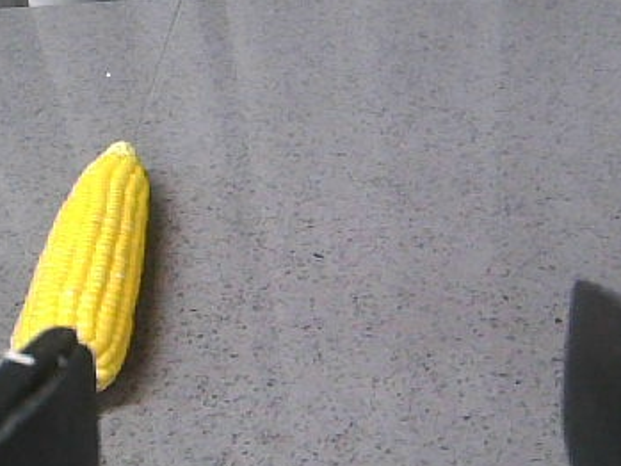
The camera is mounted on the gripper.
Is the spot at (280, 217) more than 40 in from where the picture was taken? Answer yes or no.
no
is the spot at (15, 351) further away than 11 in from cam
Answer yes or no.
yes
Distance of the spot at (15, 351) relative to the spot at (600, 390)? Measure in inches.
13.2 in
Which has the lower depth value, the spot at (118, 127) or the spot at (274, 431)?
the spot at (274, 431)
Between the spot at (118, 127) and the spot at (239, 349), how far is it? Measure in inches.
9.1 in
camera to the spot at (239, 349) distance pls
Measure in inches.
16.6 in
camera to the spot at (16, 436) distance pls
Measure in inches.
3.6 in
